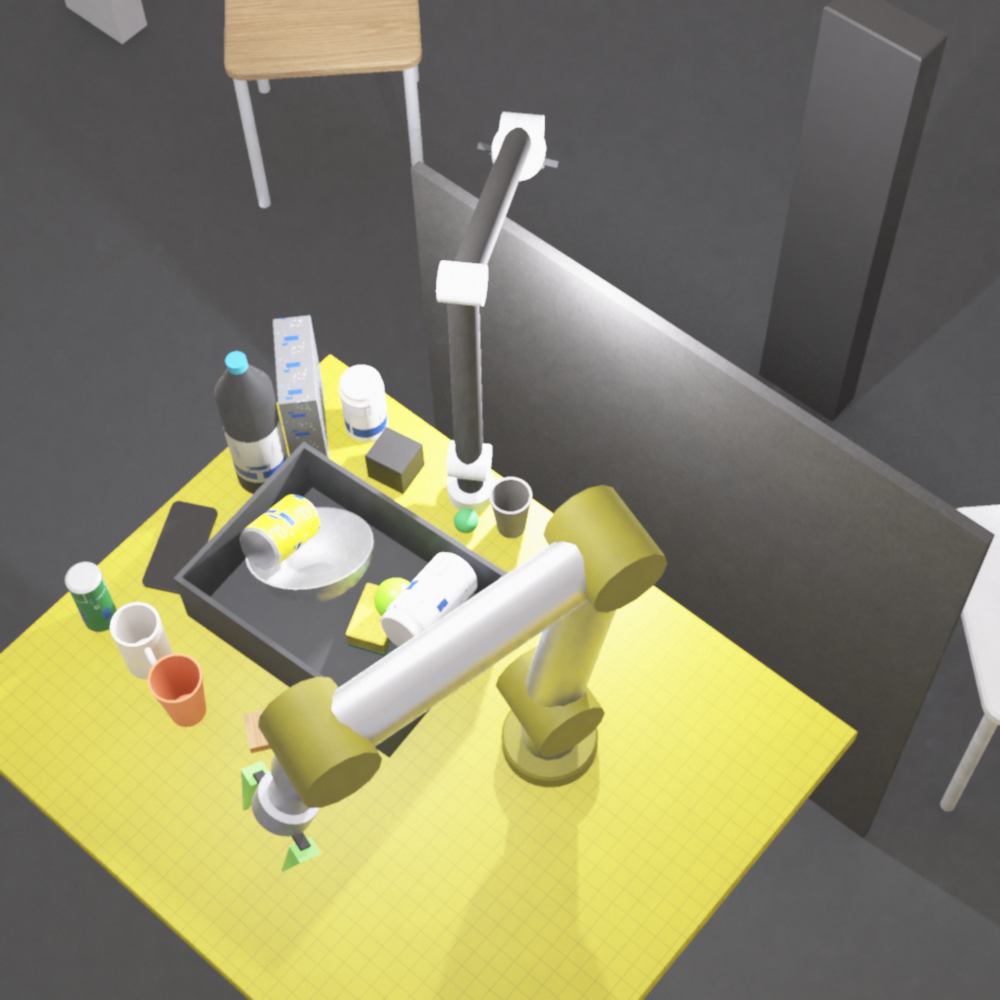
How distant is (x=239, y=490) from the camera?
289.0 centimetres

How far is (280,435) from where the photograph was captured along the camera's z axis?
2795 millimetres

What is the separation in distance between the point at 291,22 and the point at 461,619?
2.280 metres

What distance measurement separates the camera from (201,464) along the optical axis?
3997 mm

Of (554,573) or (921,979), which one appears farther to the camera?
(921,979)

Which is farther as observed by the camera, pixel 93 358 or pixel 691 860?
pixel 93 358

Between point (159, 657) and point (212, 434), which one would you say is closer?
point (159, 657)

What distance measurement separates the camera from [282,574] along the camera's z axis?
2.765 meters

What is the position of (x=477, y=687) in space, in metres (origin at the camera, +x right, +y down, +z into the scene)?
(-0.034, 0.282, 2.700)

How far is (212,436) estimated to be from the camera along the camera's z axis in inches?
158.85

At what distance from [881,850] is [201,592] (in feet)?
5.092

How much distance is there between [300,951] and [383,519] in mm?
674

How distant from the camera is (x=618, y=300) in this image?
276.0 cm

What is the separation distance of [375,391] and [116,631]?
0.548 metres

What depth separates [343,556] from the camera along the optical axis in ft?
9.125

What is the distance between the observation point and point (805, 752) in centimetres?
263.4

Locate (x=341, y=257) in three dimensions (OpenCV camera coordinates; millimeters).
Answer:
(-379, -579, 4293)
